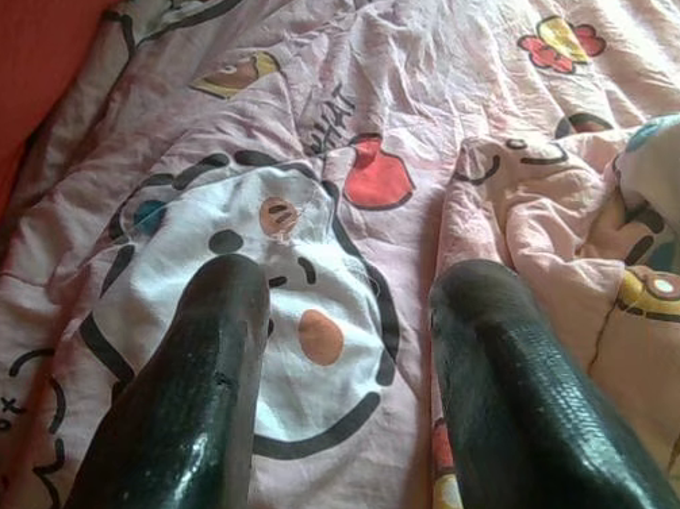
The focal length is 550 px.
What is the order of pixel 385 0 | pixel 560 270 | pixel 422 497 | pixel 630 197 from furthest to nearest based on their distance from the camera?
pixel 385 0 → pixel 630 197 → pixel 560 270 → pixel 422 497

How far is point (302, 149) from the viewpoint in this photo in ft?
1.229

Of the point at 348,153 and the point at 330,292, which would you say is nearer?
the point at 330,292

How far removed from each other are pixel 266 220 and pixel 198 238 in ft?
0.145

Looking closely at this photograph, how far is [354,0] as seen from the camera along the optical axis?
1.587 ft

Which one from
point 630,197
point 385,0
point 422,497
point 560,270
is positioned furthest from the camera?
point 385,0

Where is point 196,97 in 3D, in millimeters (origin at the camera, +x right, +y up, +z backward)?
(-104, 113, -394)

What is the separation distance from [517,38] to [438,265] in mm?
295

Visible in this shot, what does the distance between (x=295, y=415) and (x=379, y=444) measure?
0.047 meters

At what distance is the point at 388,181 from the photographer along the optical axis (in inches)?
15.28

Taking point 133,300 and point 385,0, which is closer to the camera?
point 133,300

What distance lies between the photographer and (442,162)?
1.406ft

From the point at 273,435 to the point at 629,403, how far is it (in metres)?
0.187

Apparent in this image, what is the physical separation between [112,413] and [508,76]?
50.4 cm

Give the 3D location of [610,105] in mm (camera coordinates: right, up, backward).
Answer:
(251, 138, -522)

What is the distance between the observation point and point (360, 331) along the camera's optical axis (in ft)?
1.038

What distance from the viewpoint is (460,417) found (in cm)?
8.5

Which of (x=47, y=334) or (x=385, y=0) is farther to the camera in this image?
(x=385, y=0)

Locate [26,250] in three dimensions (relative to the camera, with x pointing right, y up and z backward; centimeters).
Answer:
(-19.4, 0.2, -32.8)

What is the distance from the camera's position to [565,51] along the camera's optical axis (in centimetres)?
54.2

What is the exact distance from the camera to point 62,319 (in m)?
0.310

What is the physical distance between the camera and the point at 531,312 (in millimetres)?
79

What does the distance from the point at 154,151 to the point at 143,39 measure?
0.141m
